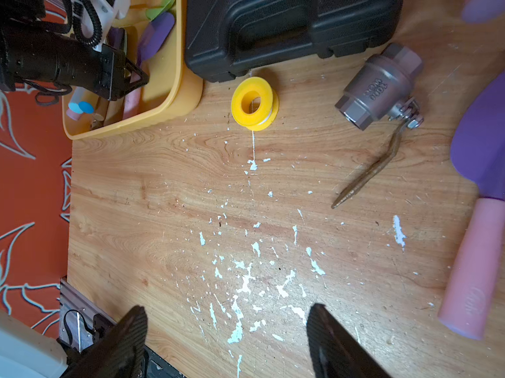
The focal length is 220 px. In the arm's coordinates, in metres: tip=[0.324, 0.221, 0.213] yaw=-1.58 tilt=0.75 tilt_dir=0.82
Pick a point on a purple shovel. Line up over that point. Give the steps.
Purple shovel: at (480, 146)
Spot straight below the gripper: (323, 241)
Offset right in the image ~ 0.124 m
Offset up in the image ~ 0.089 m
Image right, in the arm's axes = (cos(yaw), sin(yaw)) = (cos(-1.58), sin(-1.58)) = (-0.009, -1.000)
Image up, in the arm's axes = (-sin(yaw), cos(yaw)) = (1.000, -0.009)
Move = offset right * image right + offset up * image up = 0.124 * (-0.009, -1.000) + 0.089 * (1.000, -0.009) = (0.088, -0.125) m
Target = tip + move = (0.324, 0.221) + (0.088, -0.125) = (0.412, 0.096) m
Length of the move = sqrt(0.088**2 + (-0.125)**2) = 0.153 m
Already lined up (within 0.02 m)? 0.153 >= 0.02, so no
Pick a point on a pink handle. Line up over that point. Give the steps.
Pink handle: at (465, 308)
Spot straight below the gripper: (323, 241)
Offset right in the image ~ 0.108 m
Offset up in the image ~ -0.031 m
Image right, in the arm's axes = (cos(yaw), sin(yaw)) = (cos(-1.58), sin(-1.58)) = (-0.009, -1.000)
Image up, in the arm's axes = (-sin(yaw), cos(yaw)) = (1.000, -0.009)
Move = offset right * image right + offset up * image up = 0.108 * (-0.009, -1.000) + (-0.031) * (1.000, -0.009) = (-0.032, -0.108) m
Target = tip + move = (0.324, 0.221) + (-0.032, -0.108) = (0.292, 0.113) m
Length of the move = sqrt((-0.032)**2 + (-0.108)**2) = 0.113 m
Already lined up (within 0.02 m)? 0.113 >= 0.02, so no
